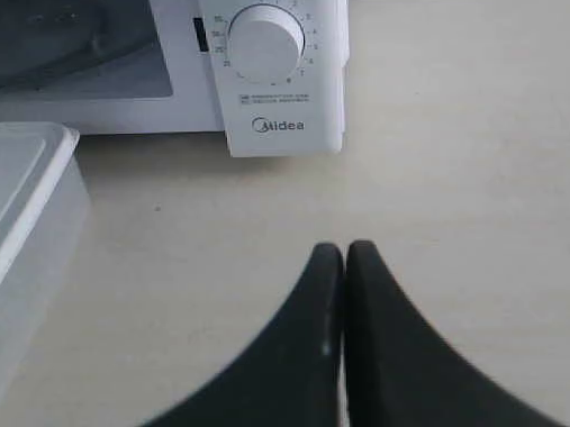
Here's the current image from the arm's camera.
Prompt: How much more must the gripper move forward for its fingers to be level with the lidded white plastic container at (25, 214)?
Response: around 0.166 metres

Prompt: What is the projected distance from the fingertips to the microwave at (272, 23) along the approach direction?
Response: around 0.223 metres

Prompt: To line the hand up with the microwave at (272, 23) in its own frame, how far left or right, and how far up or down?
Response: 0.041 metres to the left, then 0.021 metres up

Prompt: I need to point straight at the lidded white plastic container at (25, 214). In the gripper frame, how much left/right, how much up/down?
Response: 0.170 metres to the left, then 0.072 metres down

